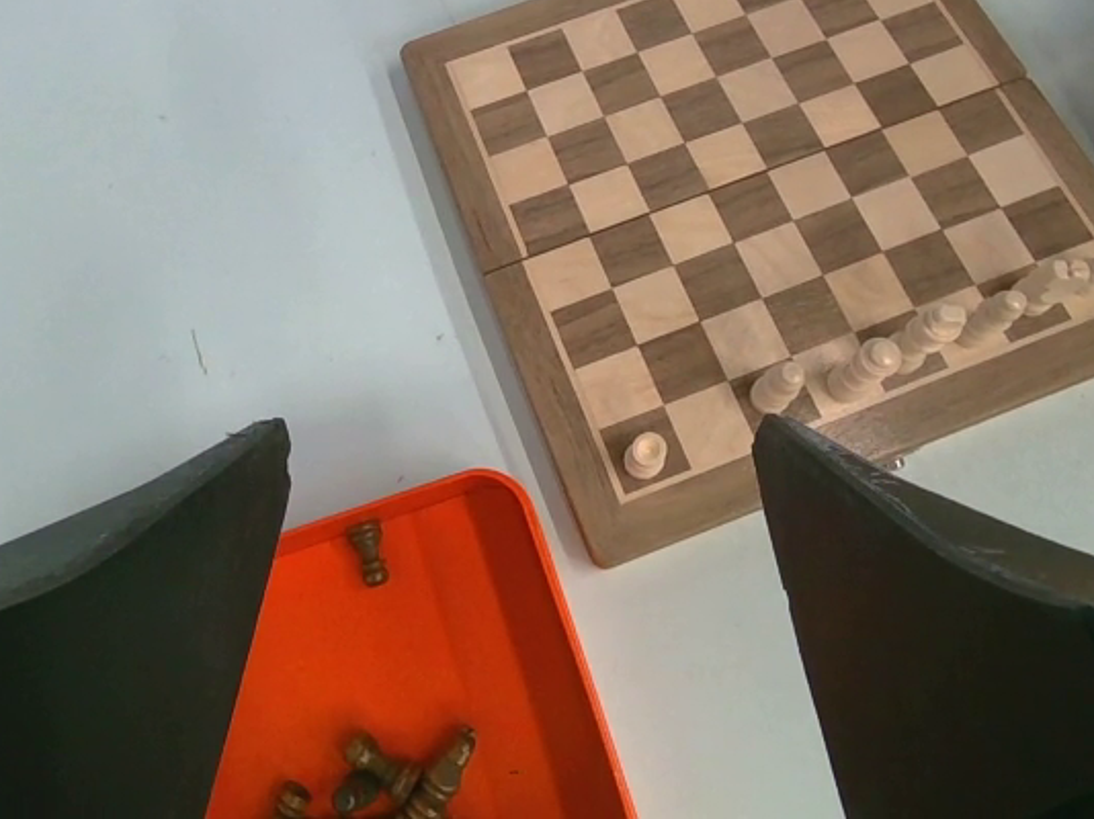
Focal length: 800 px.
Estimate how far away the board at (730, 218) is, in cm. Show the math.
Physical size ≈ 28.5 cm
Edge pixels: (497, 310), (1040, 97)
Size in pixels = √((1040 - 497)² + (310 - 97)²) = 583 px
Depth = focal length × physical size / size in pixels = 800 × 28.5 / 583 = 39.1 cm
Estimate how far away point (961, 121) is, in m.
0.39
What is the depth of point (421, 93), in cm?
41.3
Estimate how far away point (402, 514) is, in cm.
36.2
